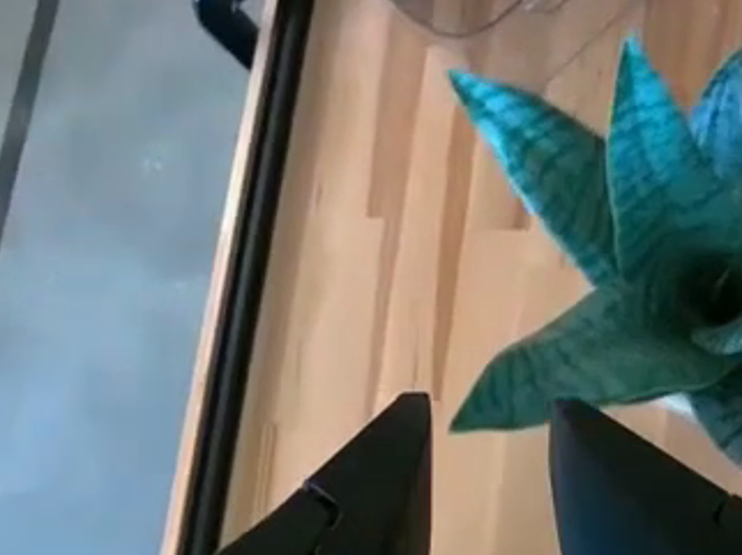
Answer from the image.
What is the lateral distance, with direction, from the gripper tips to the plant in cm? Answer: right by 9.3
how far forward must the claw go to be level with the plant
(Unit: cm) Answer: 17.5
